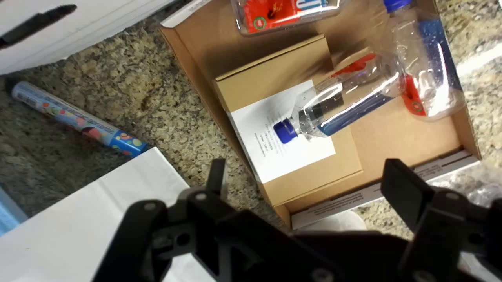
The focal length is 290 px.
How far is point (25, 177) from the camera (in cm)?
43.1
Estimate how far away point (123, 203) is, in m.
0.37
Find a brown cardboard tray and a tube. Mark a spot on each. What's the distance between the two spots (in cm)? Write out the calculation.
Brown cardboard tray: at (415, 133), depth ~ 46.0 cm
Tube: at (80, 118), depth ~ 47.6 cm
Difference across the image ~ 54.6 cm
Depth difference = 47.6 - 46.0 = 1.6 cm
Distance = sqrt(difference across the image**2 + depth difference**2) = sqrt(54.6**2 + 1.6**2) = 54.6 cm
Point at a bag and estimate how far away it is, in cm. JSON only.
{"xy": [86, 223], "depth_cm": 31.4}
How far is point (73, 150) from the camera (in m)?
0.52
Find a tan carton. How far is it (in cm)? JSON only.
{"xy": [278, 74], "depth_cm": 41.0}
